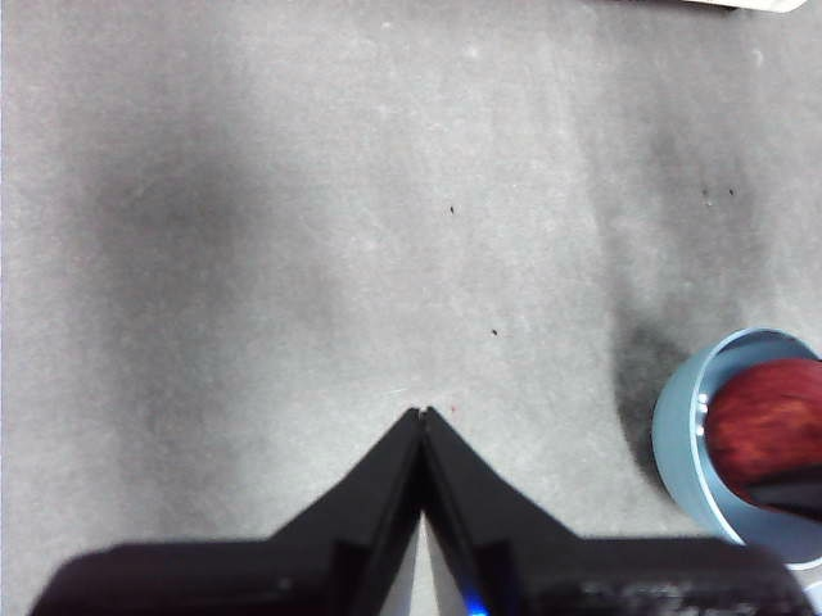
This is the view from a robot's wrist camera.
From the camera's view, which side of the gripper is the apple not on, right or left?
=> left
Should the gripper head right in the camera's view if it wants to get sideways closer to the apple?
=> yes
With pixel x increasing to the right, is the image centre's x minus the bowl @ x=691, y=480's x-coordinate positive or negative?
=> negative
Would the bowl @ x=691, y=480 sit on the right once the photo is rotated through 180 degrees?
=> no
